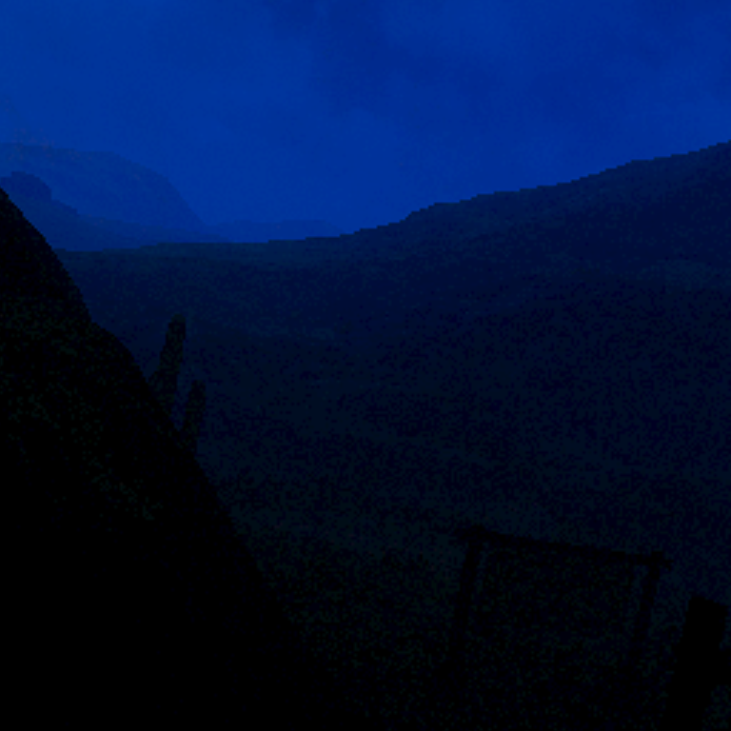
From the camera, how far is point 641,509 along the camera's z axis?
27.4 meters

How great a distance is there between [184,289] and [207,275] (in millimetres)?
2670

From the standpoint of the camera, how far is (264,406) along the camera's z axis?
3399 centimetres

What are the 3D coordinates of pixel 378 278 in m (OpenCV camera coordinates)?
(0.75, -4.73, 50.65)

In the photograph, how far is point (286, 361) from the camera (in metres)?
38.6

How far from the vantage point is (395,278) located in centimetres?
5004

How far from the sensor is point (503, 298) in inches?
1633

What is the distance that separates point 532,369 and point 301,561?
1985cm

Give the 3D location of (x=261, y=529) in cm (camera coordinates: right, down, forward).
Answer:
(-227, 361, 2003)

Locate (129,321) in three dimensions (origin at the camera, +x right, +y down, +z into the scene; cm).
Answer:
(-1047, -191, 4204)

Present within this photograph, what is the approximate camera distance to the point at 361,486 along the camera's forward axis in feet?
92.0

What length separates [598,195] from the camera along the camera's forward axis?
181ft

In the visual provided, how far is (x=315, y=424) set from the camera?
1268 inches

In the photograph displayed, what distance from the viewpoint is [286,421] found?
32.4 m

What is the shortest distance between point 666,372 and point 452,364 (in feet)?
27.9

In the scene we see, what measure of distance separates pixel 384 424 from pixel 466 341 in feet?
21.7
